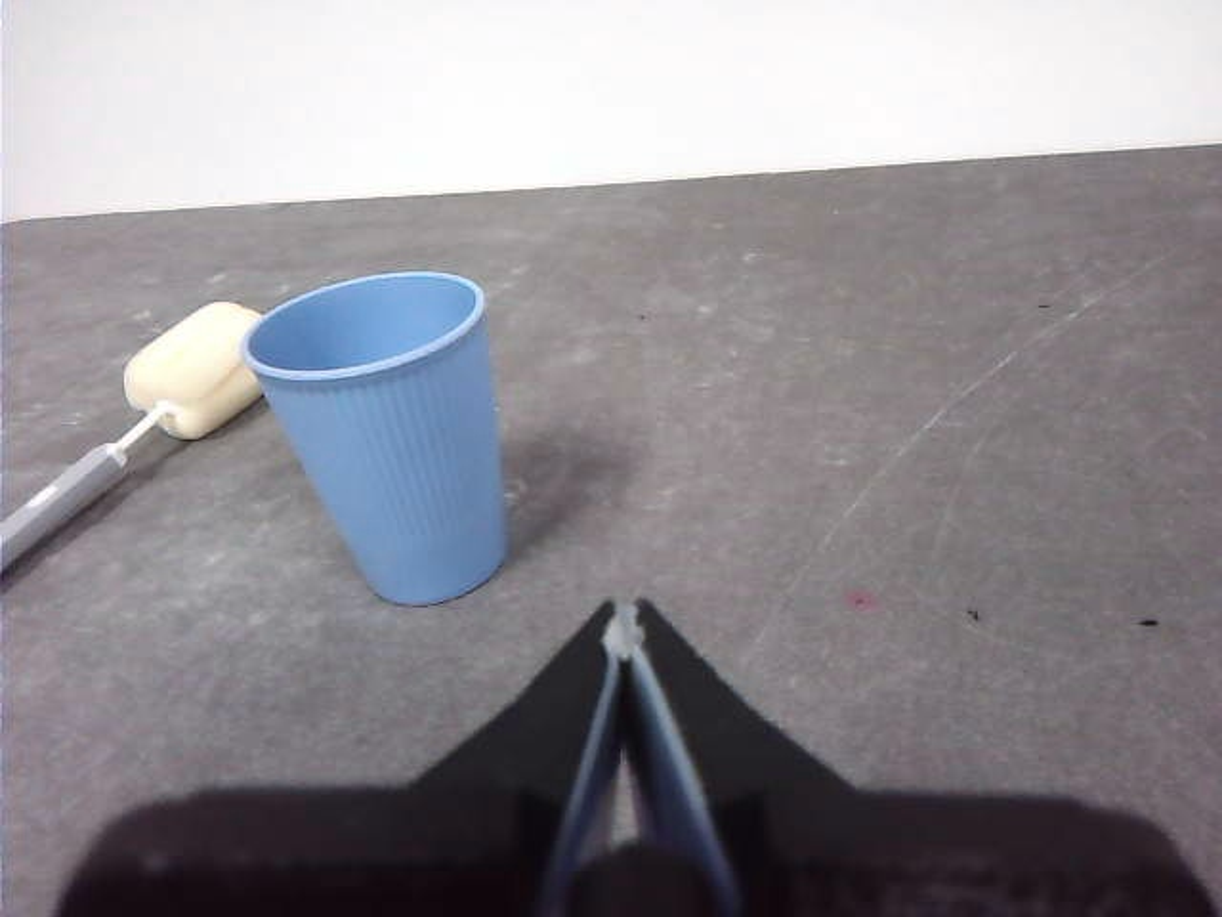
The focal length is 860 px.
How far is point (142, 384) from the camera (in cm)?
43.6
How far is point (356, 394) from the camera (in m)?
0.262
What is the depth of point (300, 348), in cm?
31.3
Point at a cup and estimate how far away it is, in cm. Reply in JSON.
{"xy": [371, 367], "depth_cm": 26.0}
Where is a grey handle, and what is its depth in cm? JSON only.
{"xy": [96, 472], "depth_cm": 40.6}
